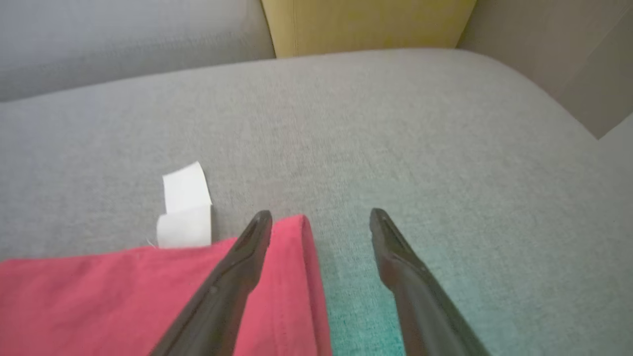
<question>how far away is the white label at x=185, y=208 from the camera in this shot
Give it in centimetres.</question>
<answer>14.4</answer>
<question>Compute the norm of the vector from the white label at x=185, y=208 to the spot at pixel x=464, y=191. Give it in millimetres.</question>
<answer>177</answer>
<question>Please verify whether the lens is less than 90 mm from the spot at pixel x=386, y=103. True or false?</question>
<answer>False.</answer>
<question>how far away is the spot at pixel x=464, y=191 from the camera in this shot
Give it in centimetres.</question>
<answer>16.1</answer>
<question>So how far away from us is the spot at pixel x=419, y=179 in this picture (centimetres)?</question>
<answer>16.4</answer>
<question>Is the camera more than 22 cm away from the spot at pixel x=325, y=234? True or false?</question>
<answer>False.</answer>
